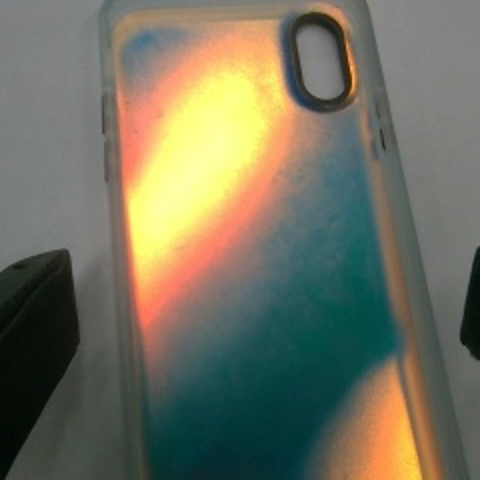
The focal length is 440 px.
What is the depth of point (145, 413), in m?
0.101
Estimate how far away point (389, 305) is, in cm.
11.3
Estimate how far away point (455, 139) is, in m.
0.128
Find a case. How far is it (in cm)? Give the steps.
Location: (263, 281)
Opposite edges: (112, 252), (415, 230)
Span in pixels = sqrt((415 - 112)**2 + (252 - 230)**2) = 304 px
True span ~ 8.1 cm
Depth = focal length * true span / span in pixels = 440 * 8.1 / 304 = 11.7 cm
